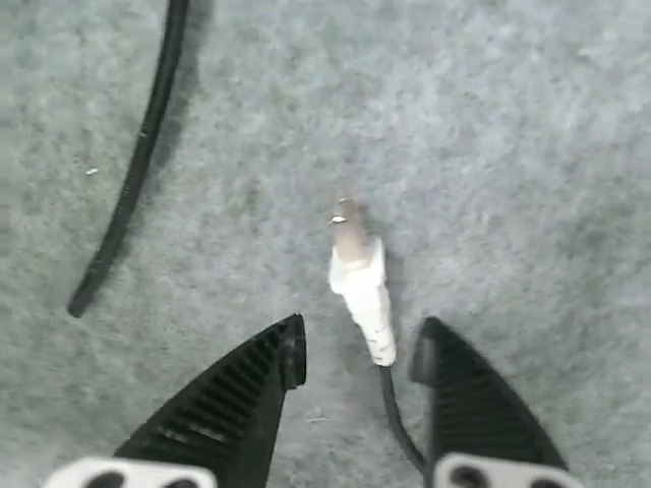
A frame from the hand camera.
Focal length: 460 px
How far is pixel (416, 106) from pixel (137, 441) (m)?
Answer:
My estimate is 0.101 metres.
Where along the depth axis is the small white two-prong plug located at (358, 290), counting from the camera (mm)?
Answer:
I'd say 143 millimetres.
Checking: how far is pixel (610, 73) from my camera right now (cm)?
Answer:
11.8 centimetres from the camera.
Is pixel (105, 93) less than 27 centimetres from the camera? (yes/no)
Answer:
yes
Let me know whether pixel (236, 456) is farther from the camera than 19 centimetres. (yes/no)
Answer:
no
